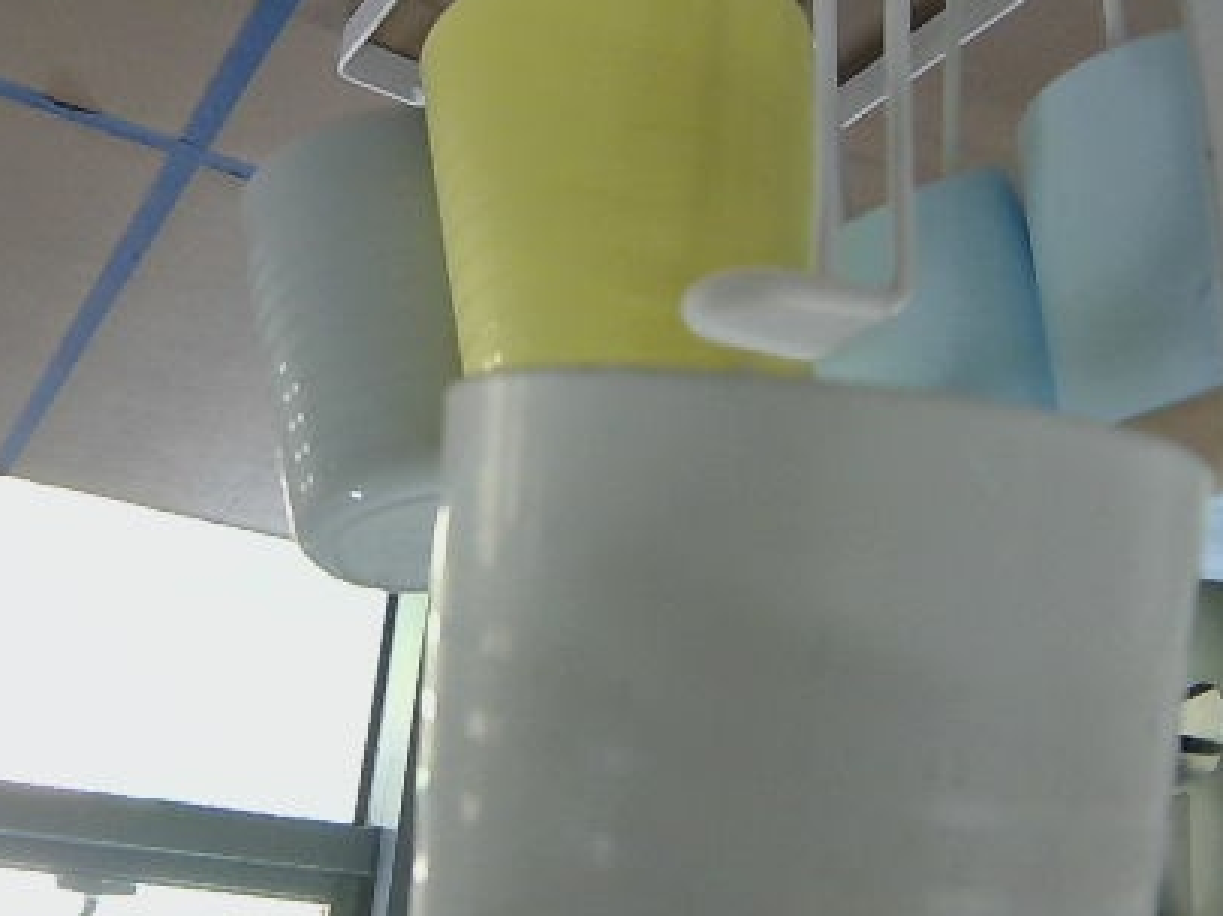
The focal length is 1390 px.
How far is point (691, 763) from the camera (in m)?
0.106
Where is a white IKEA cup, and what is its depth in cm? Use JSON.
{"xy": [805, 667], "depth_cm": 10.5}
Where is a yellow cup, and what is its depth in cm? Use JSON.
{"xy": [619, 91], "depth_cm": 22.5}
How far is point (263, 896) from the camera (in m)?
2.091
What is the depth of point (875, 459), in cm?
10.7
